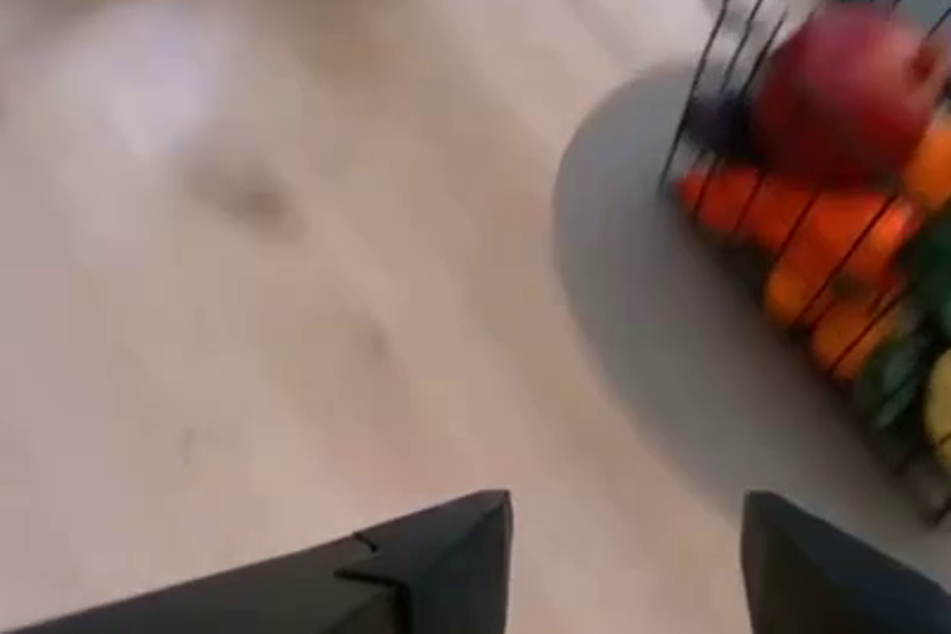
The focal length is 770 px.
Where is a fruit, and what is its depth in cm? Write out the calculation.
Pixel: (857, 72)
Edge pixels: (771, 59), (921, 135)
Size in the image = √((921 − 771)² + (135 − 59)²) = 168 px
Physical size ≈ 7.4 cm
Depth = focal length × physical size / size in the image = 770 × 7.4 / 168 = 33.9 cm
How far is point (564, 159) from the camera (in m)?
0.433
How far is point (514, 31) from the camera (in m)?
0.479
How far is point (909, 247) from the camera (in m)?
0.326
